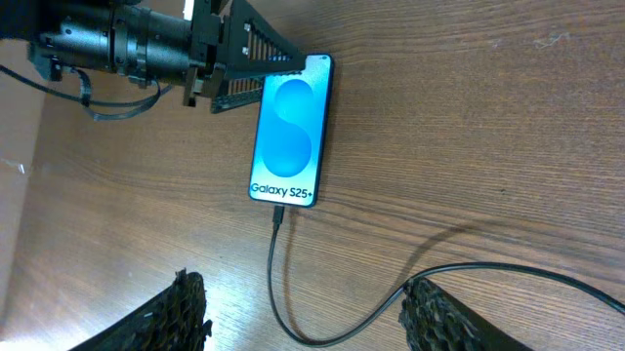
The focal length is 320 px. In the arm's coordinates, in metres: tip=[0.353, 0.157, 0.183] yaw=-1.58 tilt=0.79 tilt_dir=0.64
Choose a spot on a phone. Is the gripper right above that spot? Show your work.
Phone: pixel (296, 93)
Spot straight below the gripper: (433, 252)
Offset right in the image ≈ -0.128 m
Offset up in the image ≈ 0.163 m
Image right, in the arm's axes = (cos(yaw), sin(yaw)) = (cos(-1.58), sin(-1.58)) = (-0.009, -1.000)
Image up, in the arm's axes = (-sin(yaw), cos(yaw)) = (1.000, -0.009)
Move = offset right × image right + offset up × image up = -0.128 × (-0.009, -1.000) + 0.163 × (1.000, -0.009) = (0.164, 0.127) m
New position = tip + move = (0.353, 0.157) + (0.164, 0.127) = (0.517, 0.284) m
Length of the move = √(0.164² + 0.127²) = 0.207 m
Lined up (within 0.02 m)? 0.207 ≥ 0.02, so no
